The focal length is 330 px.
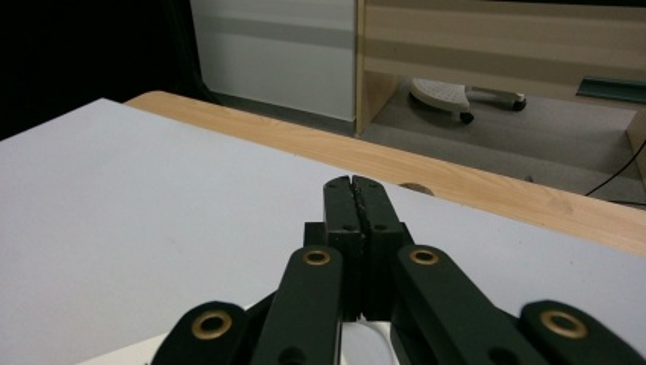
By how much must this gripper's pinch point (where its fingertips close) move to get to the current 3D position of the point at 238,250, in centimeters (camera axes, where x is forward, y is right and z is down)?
(18.6, -8.4, 5.5)

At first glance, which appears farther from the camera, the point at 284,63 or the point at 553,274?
the point at 284,63

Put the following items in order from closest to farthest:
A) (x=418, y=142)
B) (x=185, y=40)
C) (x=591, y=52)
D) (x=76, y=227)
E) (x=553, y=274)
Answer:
(x=553, y=274)
(x=76, y=227)
(x=591, y=52)
(x=185, y=40)
(x=418, y=142)

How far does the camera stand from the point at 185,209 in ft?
1.13

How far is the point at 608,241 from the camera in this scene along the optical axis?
314 millimetres

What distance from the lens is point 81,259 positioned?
0.30 metres

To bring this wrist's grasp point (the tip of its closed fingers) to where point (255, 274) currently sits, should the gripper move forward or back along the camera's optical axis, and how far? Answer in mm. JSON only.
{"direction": "forward", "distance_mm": 165}

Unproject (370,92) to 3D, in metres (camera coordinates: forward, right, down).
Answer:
(1.587, 0.233, -0.433)

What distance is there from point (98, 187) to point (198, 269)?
0.19m

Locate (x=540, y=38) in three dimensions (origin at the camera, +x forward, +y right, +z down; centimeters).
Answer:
(109.4, 72.5, -47.9)

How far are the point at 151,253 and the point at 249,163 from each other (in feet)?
0.50

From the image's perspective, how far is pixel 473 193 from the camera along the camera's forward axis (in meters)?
0.37

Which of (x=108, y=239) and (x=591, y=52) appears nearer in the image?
(x=108, y=239)

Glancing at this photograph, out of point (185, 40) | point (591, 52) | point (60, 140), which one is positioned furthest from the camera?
point (185, 40)

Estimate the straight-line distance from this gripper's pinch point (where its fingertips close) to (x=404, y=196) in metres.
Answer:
0.25

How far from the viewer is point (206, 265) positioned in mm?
285

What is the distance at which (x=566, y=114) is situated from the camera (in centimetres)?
168.8

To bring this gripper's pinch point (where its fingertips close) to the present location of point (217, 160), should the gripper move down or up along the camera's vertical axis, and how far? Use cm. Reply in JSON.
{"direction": "up", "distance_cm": 3.4}

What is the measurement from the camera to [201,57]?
5.634ft

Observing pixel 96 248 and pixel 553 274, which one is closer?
pixel 553 274

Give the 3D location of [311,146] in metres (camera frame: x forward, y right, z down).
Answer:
(0.464, -0.015, -0.049)

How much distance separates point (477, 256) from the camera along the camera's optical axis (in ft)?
0.93

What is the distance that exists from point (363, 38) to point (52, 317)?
1349 millimetres

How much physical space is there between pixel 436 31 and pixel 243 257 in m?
1.23

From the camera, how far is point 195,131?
0.47 m

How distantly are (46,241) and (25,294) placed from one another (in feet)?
0.20

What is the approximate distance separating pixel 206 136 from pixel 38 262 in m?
0.23
